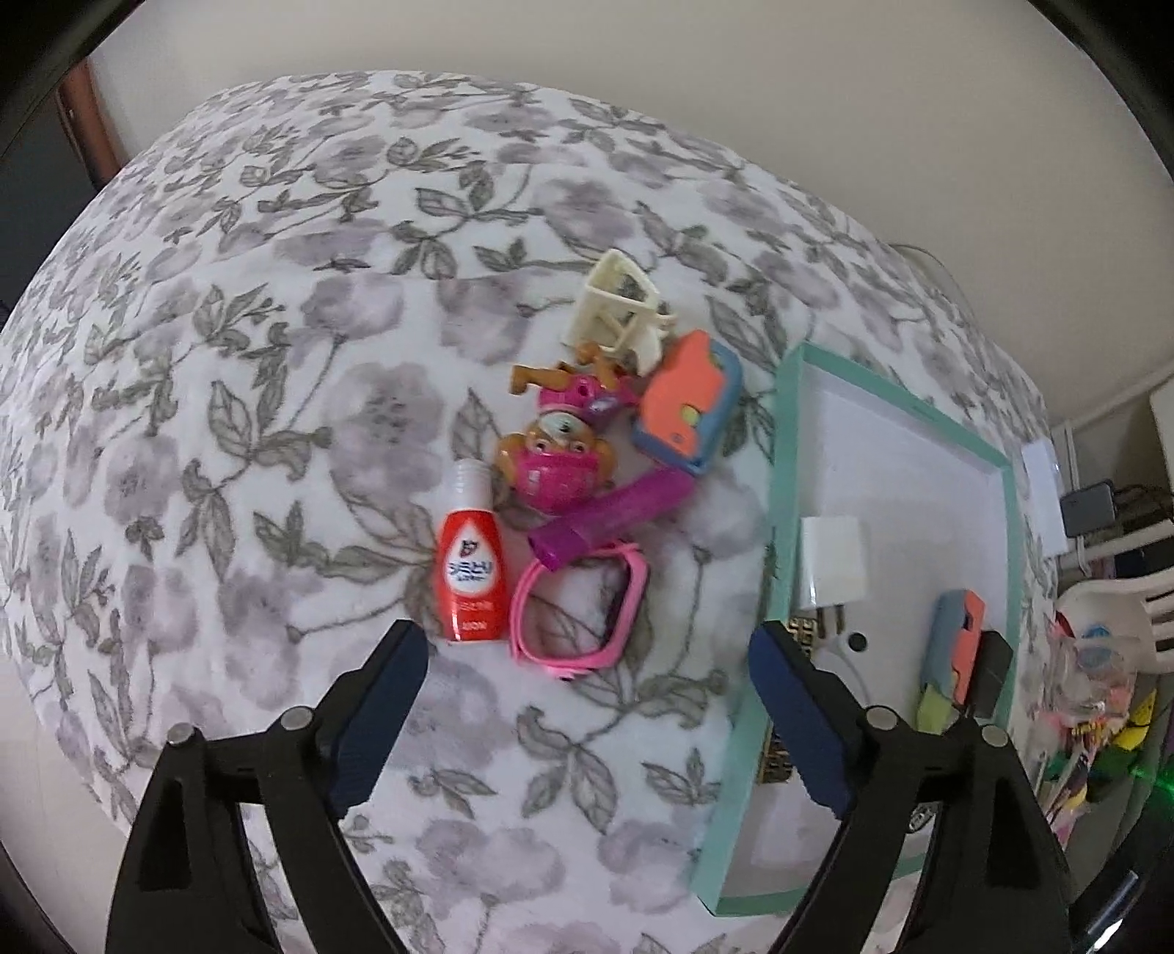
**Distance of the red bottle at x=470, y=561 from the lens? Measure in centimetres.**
17.1

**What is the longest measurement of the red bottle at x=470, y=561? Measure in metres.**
0.074

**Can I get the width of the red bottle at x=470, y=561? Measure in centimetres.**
2.7

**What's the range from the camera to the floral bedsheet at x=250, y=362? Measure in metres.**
0.191

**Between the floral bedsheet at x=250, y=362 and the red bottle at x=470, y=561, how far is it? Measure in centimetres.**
17.5

